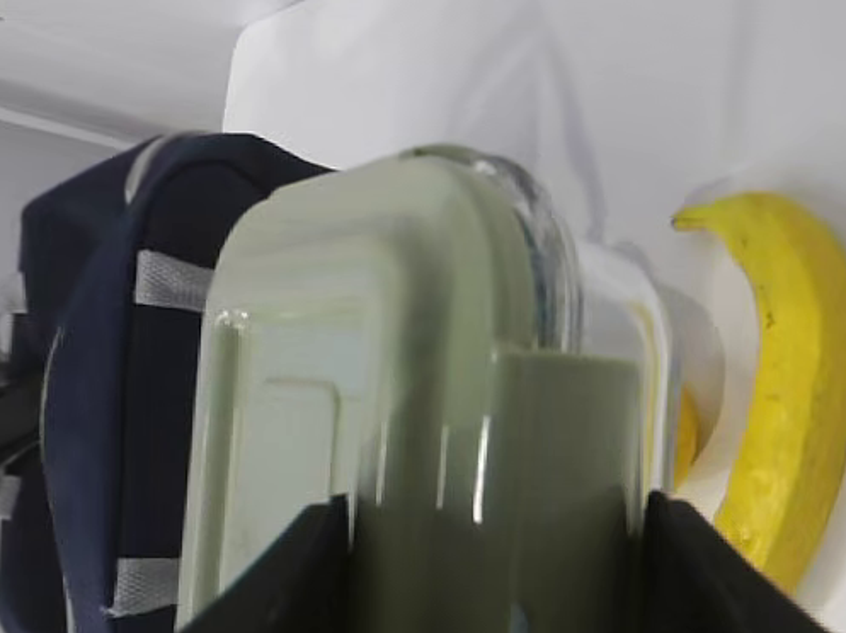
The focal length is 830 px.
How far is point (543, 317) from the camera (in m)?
0.111
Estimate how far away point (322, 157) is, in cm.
66.0
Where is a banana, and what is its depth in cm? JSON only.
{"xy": [812, 356], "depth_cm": 30.5}
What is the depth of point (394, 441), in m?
0.113
